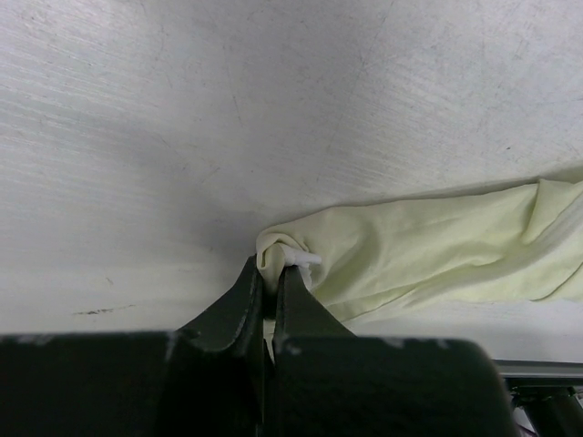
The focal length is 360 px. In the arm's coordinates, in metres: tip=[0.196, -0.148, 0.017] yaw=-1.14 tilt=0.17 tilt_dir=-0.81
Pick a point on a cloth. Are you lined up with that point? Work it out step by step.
Cloth: at (508, 245)
Spot straight below the gripper: (275, 249)
Error right in the picture ≈ 0.105 m
Error up in the picture ≈ -0.004 m
Picture right, in the arm's axes = (cos(yaw), sin(yaw)) = (cos(-1.14), sin(-1.14)) = (0.418, -0.909)
Picture up, in the arm's axes = (-sin(yaw), cos(yaw)) = (0.909, 0.418)
Move = error right × picture right + error up × picture up = 0.105 × (0.418, -0.909) + (-0.004) × (0.909, 0.418) = (0.040, -0.097) m
New position = tip + move = (0.196, -0.148) + (0.040, -0.097) = (0.236, -0.245) m
Distance to move = √(0.040² + (-0.097)²) = 0.105 m
Lined up (within 0.02 m)? 0.105 ≥ 0.02, so no
